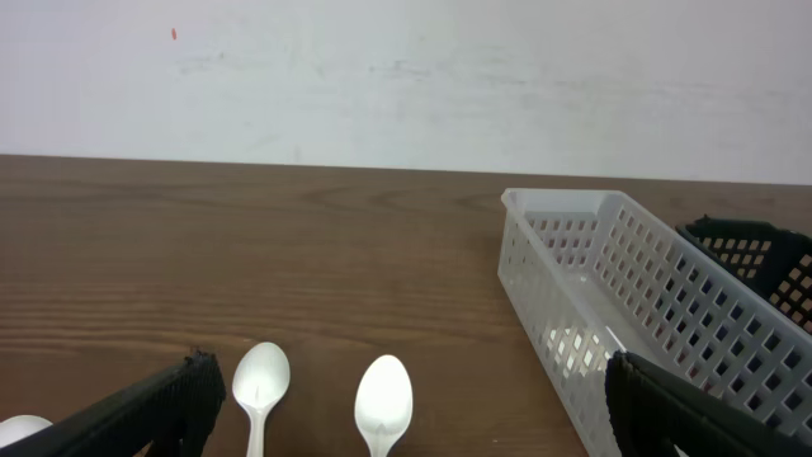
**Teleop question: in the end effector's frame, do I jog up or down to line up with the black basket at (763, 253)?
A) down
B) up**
A) down

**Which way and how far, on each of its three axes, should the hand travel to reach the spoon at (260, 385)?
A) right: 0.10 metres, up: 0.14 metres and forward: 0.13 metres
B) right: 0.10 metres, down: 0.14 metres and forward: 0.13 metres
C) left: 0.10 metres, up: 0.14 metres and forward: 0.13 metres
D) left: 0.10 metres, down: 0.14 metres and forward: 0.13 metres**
D) left: 0.10 metres, down: 0.14 metres and forward: 0.13 metres

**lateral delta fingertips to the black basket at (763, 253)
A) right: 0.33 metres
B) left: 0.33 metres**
A) right: 0.33 metres

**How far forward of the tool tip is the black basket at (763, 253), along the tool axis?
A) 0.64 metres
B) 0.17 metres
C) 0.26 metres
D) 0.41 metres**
C) 0.26 metres

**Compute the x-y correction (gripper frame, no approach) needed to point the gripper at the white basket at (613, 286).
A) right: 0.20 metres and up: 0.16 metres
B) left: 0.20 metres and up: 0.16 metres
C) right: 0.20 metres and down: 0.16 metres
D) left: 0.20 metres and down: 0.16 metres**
C) right: 0.20 metres and down: 0.16 metres

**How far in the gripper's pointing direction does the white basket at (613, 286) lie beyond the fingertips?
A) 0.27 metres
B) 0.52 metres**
A) 0.27 metres

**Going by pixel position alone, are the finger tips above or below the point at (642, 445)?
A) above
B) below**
A) above

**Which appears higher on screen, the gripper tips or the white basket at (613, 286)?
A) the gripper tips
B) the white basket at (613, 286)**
B) the white basket at (613, 286)

